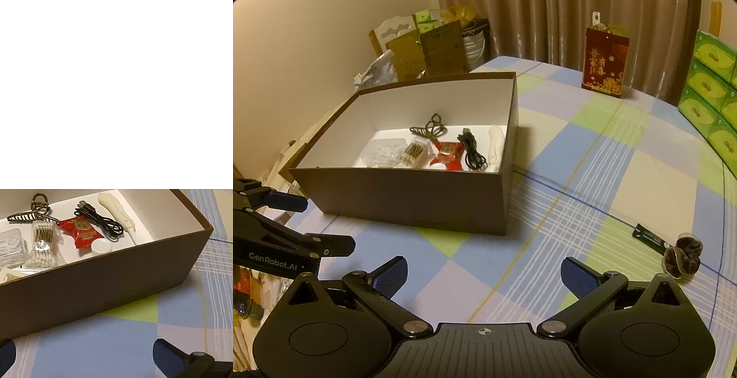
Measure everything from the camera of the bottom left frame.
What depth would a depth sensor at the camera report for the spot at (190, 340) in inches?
It's 10.9 in away.

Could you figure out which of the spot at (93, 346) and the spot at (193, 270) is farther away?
The spot at (193, 270) sits farther back.

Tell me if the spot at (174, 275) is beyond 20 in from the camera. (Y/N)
N.

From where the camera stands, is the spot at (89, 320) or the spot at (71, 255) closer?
The closer one is the spot at (89, 320).

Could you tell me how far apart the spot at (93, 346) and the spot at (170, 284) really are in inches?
My estimate is 5.2 in.

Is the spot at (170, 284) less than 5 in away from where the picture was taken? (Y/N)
N.

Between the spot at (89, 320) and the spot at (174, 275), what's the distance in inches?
Looks like 4.8 in.

